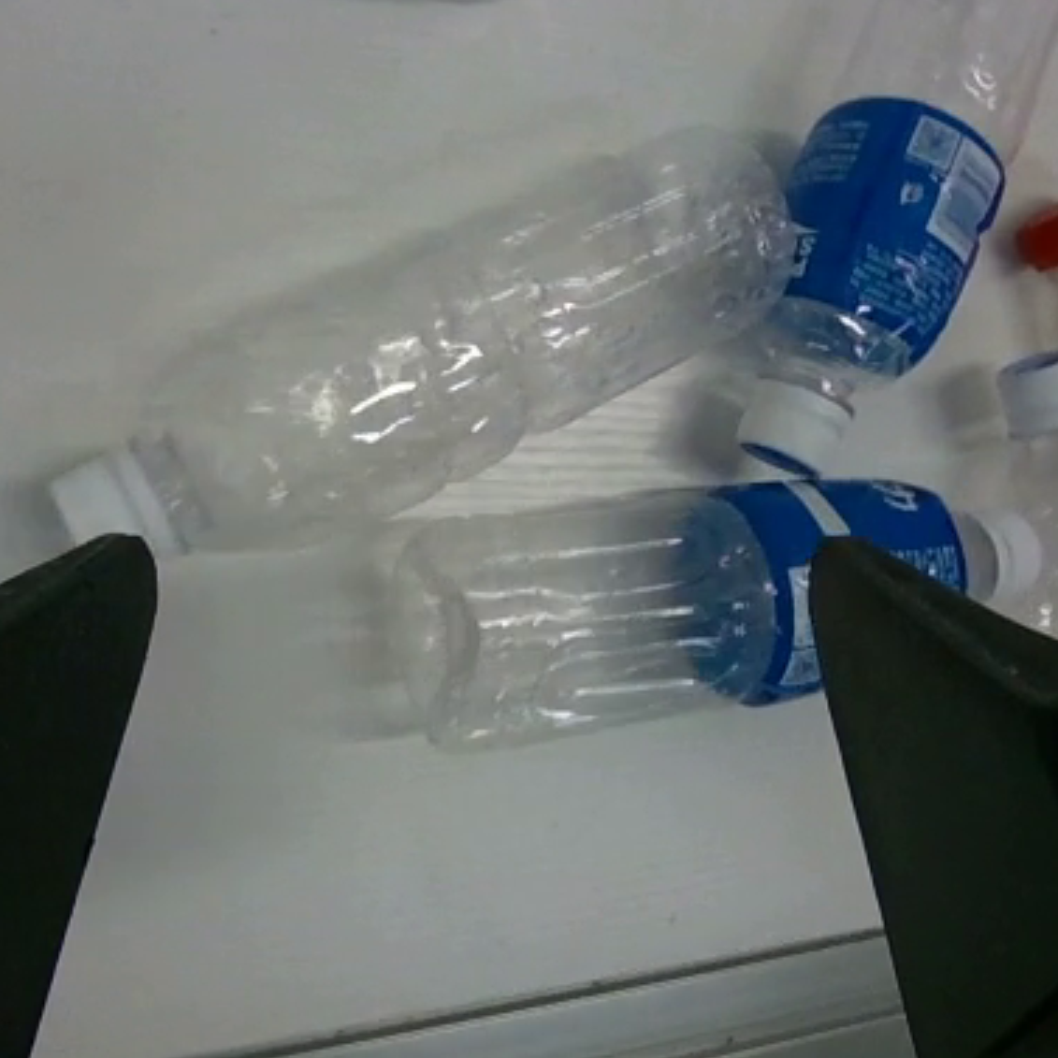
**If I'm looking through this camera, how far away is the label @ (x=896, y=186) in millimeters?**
~323 mm.

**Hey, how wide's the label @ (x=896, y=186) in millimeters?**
~60 mm.

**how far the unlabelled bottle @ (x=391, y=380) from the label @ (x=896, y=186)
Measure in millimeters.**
~160 mm.

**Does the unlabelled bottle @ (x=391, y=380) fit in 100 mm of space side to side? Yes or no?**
Yes.

